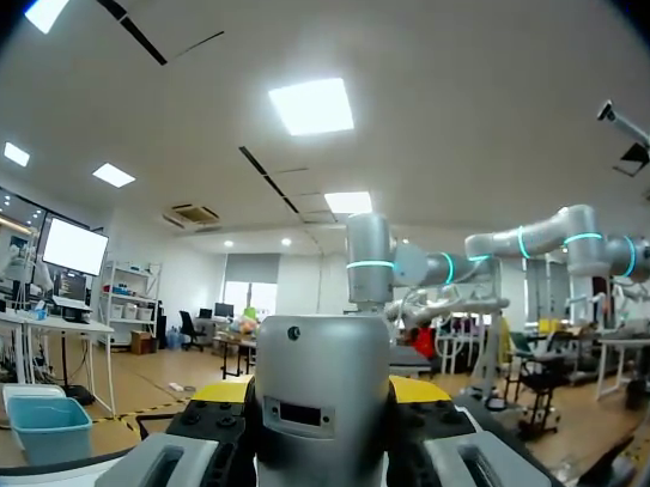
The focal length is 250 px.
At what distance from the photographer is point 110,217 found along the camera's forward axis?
3.43 meters

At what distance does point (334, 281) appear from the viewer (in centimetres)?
532.4

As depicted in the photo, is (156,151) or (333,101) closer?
(333,101)

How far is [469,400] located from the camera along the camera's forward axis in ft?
2.00

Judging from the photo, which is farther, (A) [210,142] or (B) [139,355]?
(B) [139,355]

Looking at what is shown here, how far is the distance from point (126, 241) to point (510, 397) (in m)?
6.48

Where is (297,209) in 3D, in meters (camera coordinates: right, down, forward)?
(-0.429, -0.529, 3.946)

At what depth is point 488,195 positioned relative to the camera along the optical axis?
2.85 m

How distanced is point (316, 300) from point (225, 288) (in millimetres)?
2202

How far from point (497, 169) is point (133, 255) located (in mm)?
5938

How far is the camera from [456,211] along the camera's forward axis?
343.2cm

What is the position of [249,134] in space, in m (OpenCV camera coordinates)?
(-0.726, -1.078, 2.241)

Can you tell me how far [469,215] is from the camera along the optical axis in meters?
3.49

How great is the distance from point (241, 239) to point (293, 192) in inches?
85.59

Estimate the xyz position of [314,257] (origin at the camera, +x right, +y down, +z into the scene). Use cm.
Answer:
(-23.5, 31.4, 553.9)

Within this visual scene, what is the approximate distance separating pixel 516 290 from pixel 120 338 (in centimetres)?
807.2

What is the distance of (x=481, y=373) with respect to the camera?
1699mm

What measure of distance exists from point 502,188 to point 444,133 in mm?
1327

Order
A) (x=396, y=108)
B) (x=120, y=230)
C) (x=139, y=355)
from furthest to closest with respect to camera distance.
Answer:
1. (x=120, y=230)
2. (x=139, y=355)
3. (x=396, y=108)

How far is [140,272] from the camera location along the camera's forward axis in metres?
3.82

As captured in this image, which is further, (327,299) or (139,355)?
(327,299)

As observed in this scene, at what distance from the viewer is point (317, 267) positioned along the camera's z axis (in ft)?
17.93

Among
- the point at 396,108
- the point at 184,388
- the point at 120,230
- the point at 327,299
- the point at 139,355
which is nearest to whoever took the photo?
the point at 396,108
